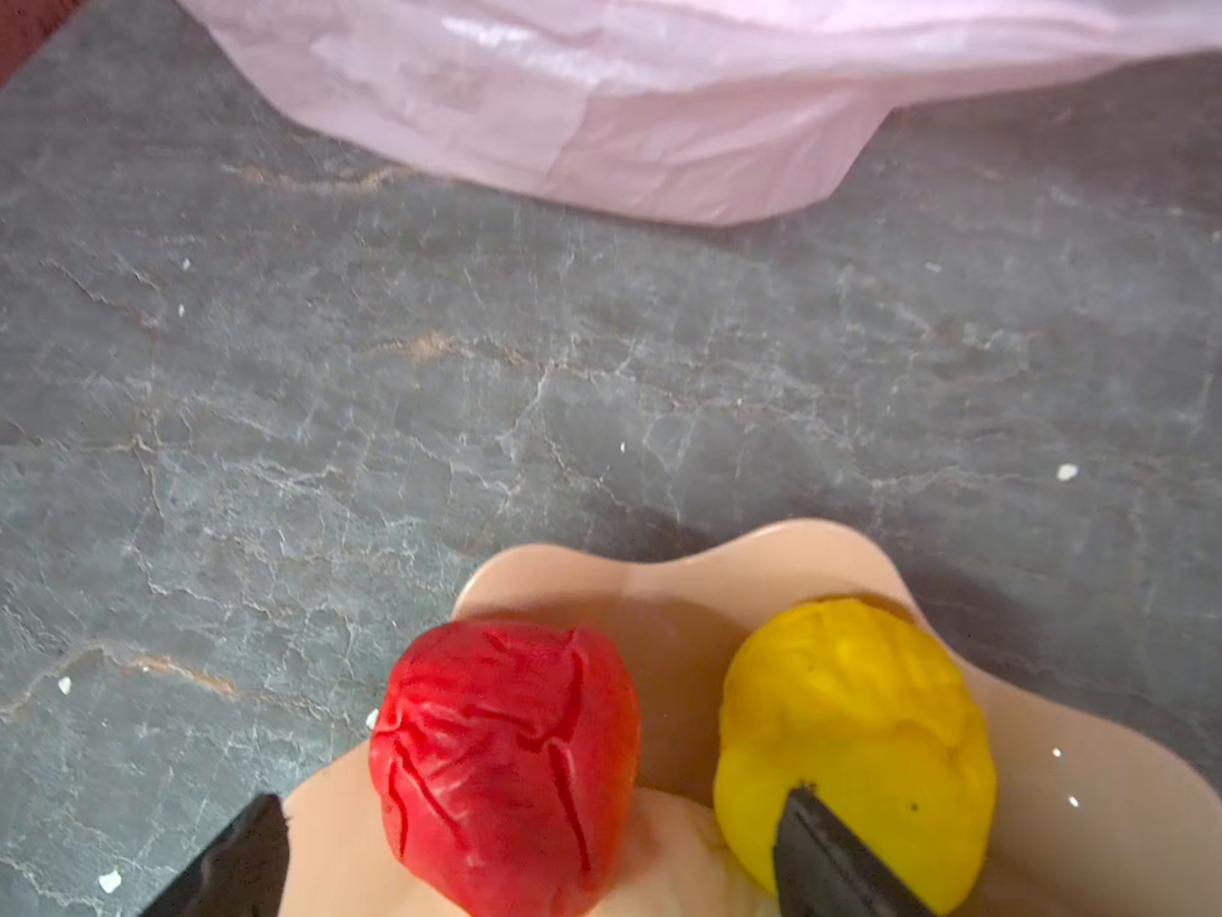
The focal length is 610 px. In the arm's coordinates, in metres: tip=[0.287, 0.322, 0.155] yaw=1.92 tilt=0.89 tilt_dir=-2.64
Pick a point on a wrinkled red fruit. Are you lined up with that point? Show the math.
Wrinkled red fruit: pixel (506, 743)
Where the gripper would land if lowered vertically: (551, 814)
Offset right in the image ≈ -0.009 m
Offset up in the image ≈ 0.013 m
Image right, in the arm's axes = (cos(yaw), sin(yaw)) = (cos(1.92), sin(1.92)) = (-0.342, 0.940)
Image up, in the arm's axes = (-sin(yaw), cos(yaw)) = (-0.940, -0.342)
Move = offset right × image right + offset up × image up = -0.009 × (-0.342, 0.940) + 0.013 × (-0.940, -0.342) = (-0.009, -0.013) m
New position = tip + move = (0.287, 0.322) + (-0.009, -0.013) = (0.278, 0.309) m
Distance to move = √((-0.009)² + (-0.013)²) = 0.016 m
Lined up (within 0.02 m)? 0.016 < 0.02, so yes
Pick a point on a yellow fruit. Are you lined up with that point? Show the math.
Yellow fruit: pixel (851, 713)
Where the gripper would land if lowered vertically: (551, 814)
Offset right in the image ≈ 0.069 m
Offset up in the image ≈ 0.018 m
Image right, in the arm's axes = (cos(yaw), sin(yaw)) = (cos(1.92), sin(1.92)) = (-0.342, 0.940)
Image up, in the arm's axes = (-sin(yaw), cos(yaw)) = (-0.940, -0.342)
Move = offset right × image right + offset up × image up = 0.069 × (-0.342, 0.940) + 0.018 × (-0.940, -0.342) = (-0.041, 0.059) m
New position = tip + move = (0.287, 0.322) + (-0.041, 0.059) = (0.246, 0.381) m
Distance to move = √((-0.041)² + 0.059²) = 0.072 m
Lined up (within 0.02 m)? 0.072 ≥ 0.02, so no
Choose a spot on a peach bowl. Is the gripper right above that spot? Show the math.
Peach bowl: pixel (1104, 902)
Where the gripper would land if lowered vertically: (551, 814)
Offset right in the image ≈ 0.132 m
Offset up in the image ≈ -0.023 m
Image right, in the arm's axes = (cos(yaw), sin(yaw)) = (cos(1.92), sin(1.92)) = (-0.342, 0.940)
Image up, in the arm's axes = (-sin(yaw), cos(yaw)) = (-0.940, -0.342)
Move = offset right × image right + offset up × image up = 0.132 × (-0.342, 0.940) + (-0.023) × (-0.940, -0.342) = (-0.024, 0.132) m
New position = tip + move = (0.287, 0.322) + (-0.024, 0.132) = (0.263, 0.454) m
Distance to move = √((-0.024)² + 0.132²) = 0.134 m
Lined up (within 0.02 m)? 0.134 ≥ 0.02, so no
